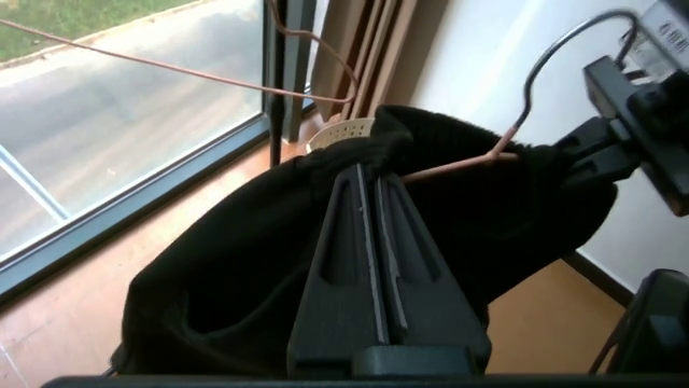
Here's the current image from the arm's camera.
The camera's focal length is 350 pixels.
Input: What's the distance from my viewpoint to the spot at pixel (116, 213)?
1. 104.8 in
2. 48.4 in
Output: 2
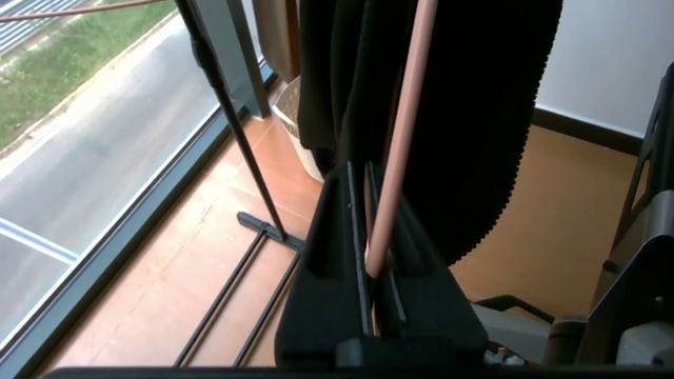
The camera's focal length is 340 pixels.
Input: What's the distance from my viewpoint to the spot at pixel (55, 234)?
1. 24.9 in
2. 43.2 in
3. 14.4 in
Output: 2
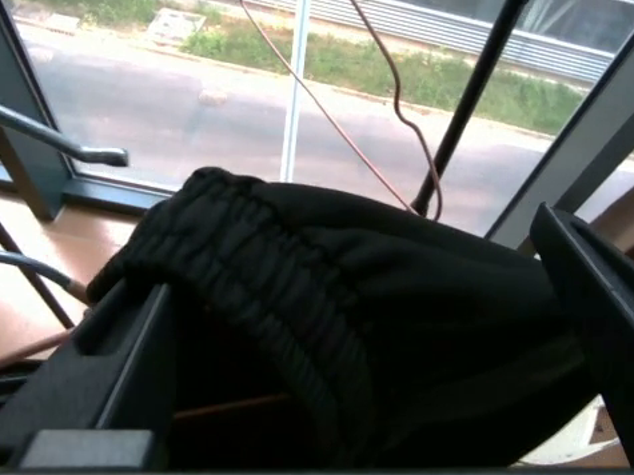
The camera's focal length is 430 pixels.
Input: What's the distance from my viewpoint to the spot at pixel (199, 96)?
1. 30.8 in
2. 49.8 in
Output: 2
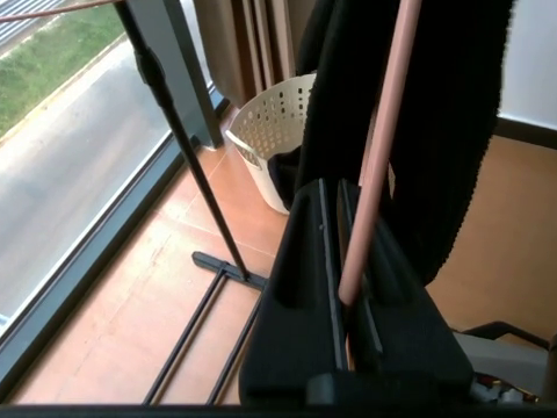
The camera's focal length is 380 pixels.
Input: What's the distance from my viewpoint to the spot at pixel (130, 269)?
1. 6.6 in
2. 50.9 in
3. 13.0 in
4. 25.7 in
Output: 2
